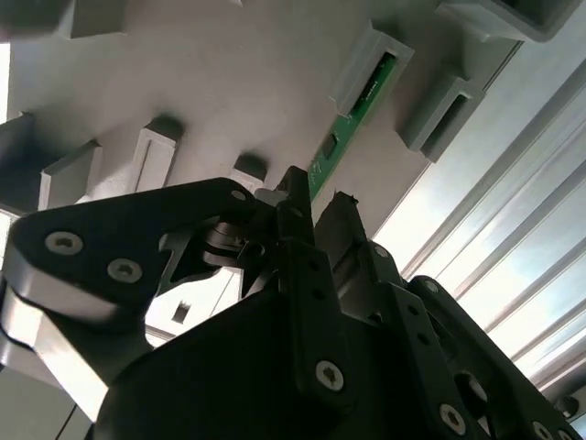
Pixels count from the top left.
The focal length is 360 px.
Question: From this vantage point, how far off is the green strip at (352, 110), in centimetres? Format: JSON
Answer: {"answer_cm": 16.0}

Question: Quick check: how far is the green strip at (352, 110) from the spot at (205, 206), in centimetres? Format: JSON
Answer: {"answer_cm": 8.9}

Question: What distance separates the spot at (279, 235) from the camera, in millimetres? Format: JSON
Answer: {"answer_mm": 106}

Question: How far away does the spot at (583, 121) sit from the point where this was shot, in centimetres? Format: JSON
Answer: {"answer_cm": 18.0}

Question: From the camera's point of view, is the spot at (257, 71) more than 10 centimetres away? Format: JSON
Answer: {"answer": true}

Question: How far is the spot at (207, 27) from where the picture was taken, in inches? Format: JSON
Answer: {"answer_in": 6.3}

